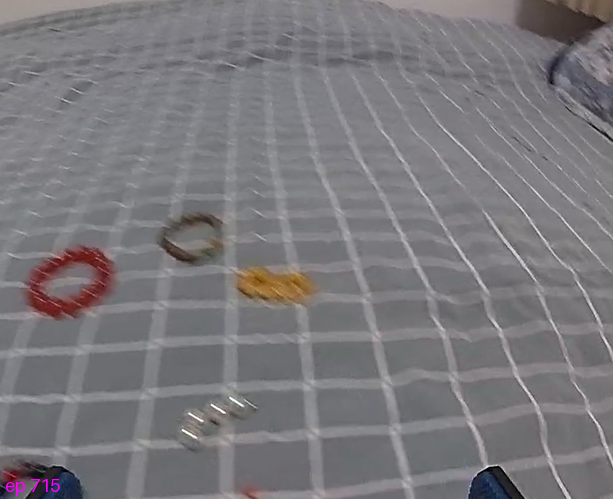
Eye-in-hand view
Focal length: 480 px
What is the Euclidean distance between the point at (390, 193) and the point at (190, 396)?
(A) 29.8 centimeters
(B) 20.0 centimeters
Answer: (A) 29.8 centimeters
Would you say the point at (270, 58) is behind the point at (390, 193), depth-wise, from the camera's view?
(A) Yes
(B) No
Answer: (A) Yes
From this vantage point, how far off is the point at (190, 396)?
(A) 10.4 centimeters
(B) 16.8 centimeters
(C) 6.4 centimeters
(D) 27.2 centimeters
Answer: (D) 27.2 centimeters
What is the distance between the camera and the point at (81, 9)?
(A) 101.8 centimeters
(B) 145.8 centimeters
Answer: (A) 101.8 centimeters
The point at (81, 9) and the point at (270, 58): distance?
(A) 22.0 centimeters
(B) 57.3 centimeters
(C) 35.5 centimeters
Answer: (B) 57.3 centimeters
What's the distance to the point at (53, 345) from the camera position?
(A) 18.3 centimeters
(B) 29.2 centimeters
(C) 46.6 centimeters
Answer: (B) 29.2 centimeters
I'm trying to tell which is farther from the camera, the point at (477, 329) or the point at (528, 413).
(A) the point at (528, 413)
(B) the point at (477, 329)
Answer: (B) the point at (477, 329)
